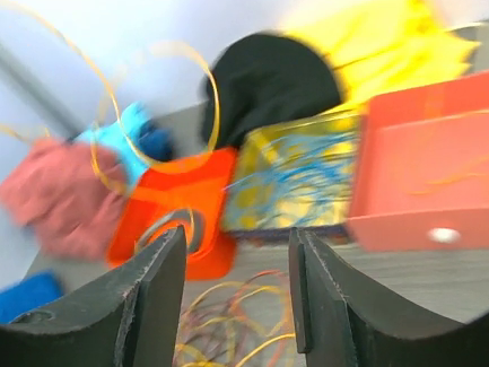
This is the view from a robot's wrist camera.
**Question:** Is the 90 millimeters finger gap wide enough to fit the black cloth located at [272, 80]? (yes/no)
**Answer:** no

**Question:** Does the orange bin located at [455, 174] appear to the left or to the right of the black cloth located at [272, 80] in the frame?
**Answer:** right

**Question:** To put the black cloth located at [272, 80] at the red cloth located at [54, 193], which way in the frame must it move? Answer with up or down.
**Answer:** down

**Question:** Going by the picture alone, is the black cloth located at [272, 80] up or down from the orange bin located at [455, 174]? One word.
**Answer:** up

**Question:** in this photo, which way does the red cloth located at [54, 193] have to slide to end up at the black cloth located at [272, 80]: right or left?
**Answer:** right

